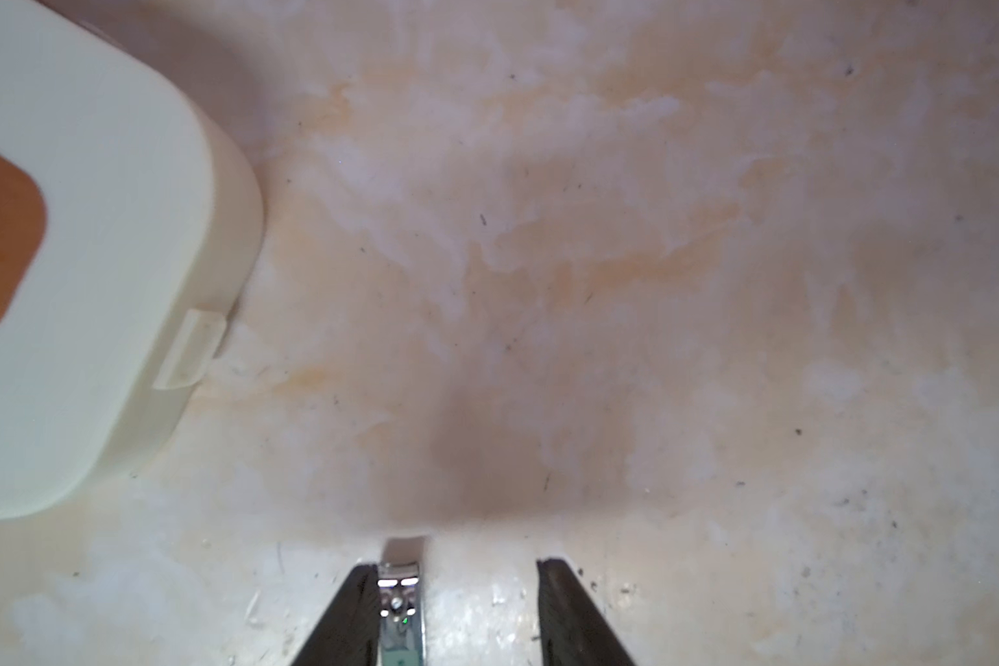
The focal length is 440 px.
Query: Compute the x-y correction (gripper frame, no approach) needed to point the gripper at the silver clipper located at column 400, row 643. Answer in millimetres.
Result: left: 16 mm and down: 44 mm
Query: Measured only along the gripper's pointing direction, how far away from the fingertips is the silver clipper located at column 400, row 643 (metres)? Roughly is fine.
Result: 0.02 m
